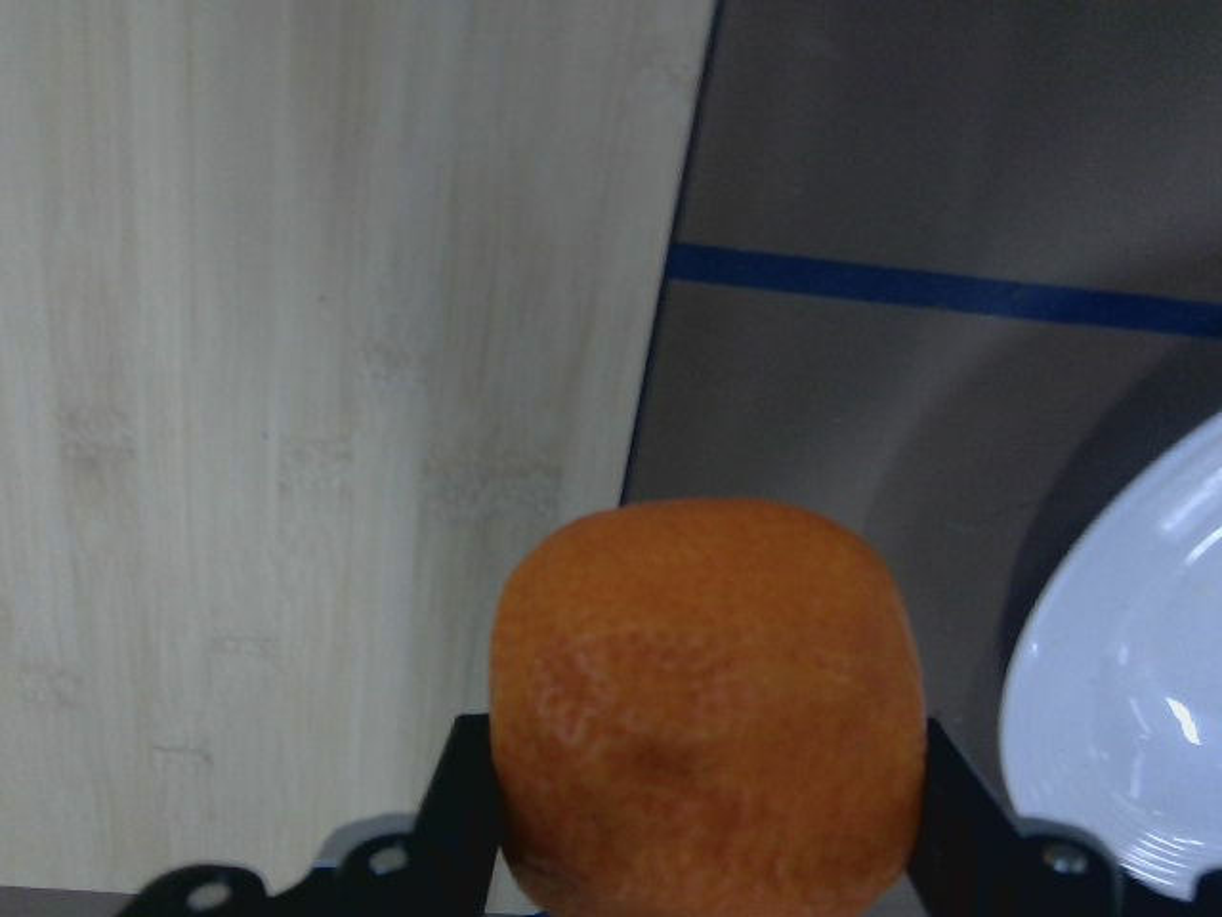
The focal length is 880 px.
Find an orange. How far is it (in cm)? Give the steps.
Pixel: (711, 705)
Edges: (491, 707), (923, 707)
Apparent span = 923 - 491 = 432 px
Real span ≈ 6.8 cm
Depth = focal length × real span / apparent span = 880 × 6.8 / 432 = 13.9 cm
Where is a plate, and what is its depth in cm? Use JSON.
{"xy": [1114, 679], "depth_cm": 27.4}
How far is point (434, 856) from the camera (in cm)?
11.0
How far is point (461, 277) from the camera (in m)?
0.214
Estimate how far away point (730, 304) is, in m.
0.245
